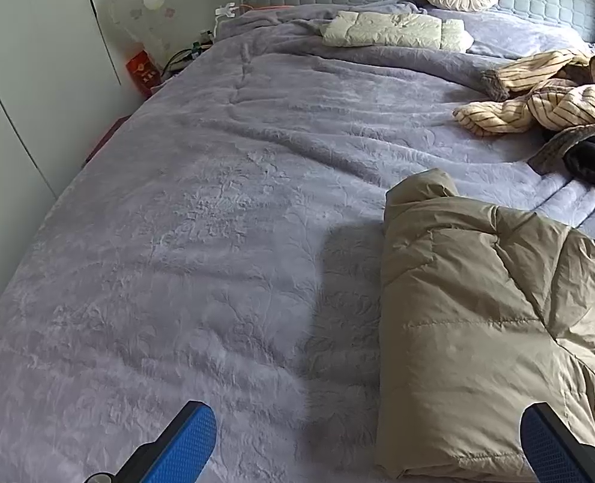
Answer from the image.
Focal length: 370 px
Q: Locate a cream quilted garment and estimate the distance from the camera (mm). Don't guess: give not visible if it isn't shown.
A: (394, 30), 989 mm
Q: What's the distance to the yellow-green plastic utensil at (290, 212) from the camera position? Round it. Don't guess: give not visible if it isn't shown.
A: not visible
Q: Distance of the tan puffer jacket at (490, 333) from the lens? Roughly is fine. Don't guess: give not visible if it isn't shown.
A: 299 mm.
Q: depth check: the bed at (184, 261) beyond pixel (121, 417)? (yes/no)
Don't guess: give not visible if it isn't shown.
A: Yes.
